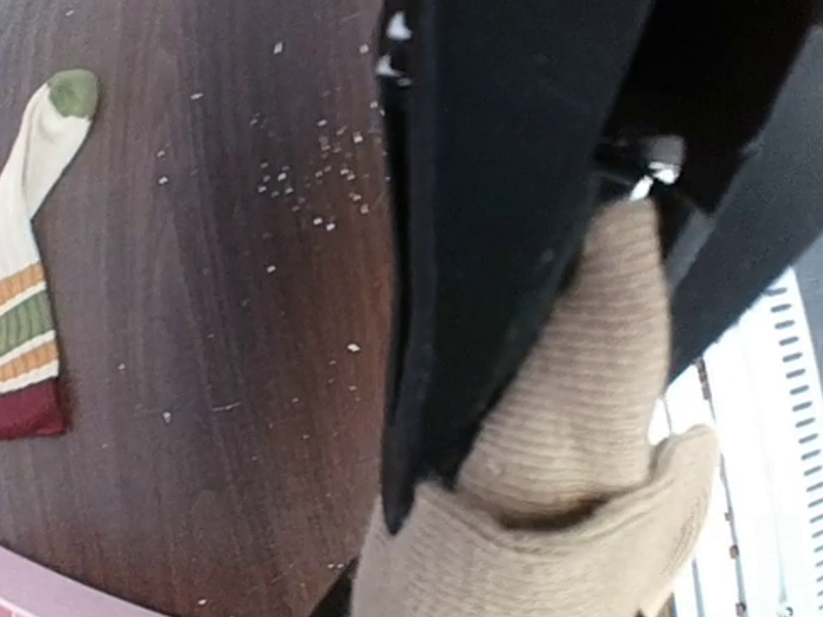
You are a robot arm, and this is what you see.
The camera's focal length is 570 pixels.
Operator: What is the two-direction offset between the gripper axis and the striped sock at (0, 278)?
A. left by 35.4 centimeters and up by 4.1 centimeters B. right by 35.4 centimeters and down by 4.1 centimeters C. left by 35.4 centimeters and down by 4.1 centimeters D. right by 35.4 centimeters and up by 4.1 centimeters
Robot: C
